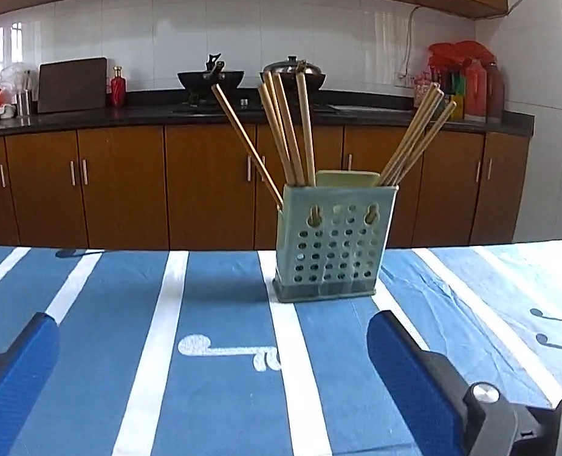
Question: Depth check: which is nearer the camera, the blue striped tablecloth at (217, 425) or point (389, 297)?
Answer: blue striped tablecloth at (217, 425)

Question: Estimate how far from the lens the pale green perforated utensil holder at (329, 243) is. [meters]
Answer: 0.42

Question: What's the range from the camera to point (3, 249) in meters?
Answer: 0.48

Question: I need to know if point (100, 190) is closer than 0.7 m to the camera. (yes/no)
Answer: no

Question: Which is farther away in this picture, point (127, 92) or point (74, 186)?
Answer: point (127, 92)

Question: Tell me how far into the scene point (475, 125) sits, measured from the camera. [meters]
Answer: 1.65

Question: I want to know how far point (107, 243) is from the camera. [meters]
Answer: 1.53

